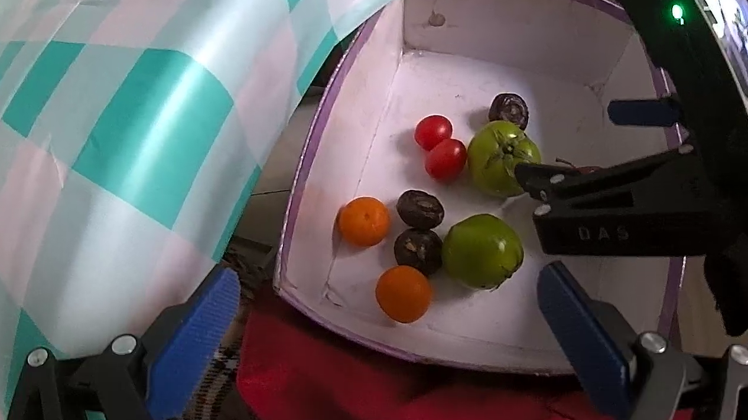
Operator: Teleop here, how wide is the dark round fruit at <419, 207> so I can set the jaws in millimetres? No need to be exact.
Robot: I'd put it at 38 millimetres.
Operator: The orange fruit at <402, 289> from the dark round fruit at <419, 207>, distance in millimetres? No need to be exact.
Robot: Around 66 millimetres, point to point.
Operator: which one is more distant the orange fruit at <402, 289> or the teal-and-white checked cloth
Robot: The farther one is the orange fruit.
